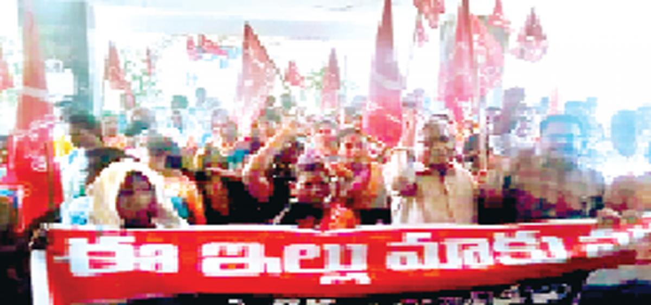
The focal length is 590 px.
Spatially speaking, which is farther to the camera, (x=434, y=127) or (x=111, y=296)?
(x=434, y=127)

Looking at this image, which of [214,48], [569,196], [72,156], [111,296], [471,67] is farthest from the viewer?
[214,48]

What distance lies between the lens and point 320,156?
9.43 ft

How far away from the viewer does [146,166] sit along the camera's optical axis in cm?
308

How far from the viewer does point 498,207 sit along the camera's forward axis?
302cm

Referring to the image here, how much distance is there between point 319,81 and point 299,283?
18.2 feet

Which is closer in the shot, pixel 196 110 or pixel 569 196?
pixel 569 196

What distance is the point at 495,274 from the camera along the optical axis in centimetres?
242

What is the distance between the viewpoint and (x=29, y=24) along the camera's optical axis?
533 centimetres

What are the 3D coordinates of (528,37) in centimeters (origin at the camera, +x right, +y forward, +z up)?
(203, 593, 116)

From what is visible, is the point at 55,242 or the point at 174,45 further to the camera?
the point at 174,45

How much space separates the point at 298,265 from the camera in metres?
2.40

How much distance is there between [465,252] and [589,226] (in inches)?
23.1

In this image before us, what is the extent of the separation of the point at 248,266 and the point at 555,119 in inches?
81.8

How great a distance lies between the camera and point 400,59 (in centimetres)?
615

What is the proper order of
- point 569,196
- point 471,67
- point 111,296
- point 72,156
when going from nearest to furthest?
point 111,296
point 569,196
point 72,156
point 471,67

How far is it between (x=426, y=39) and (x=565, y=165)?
328 centimetres

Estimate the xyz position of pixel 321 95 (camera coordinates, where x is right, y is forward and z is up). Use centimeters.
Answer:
(-5, 770, 74)

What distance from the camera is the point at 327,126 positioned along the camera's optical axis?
163 inches

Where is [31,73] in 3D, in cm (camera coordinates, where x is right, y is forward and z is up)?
(-262, 526, 70)

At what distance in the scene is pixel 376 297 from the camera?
237 centimetres

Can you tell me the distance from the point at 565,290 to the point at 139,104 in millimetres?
5529

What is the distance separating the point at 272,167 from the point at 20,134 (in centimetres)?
253
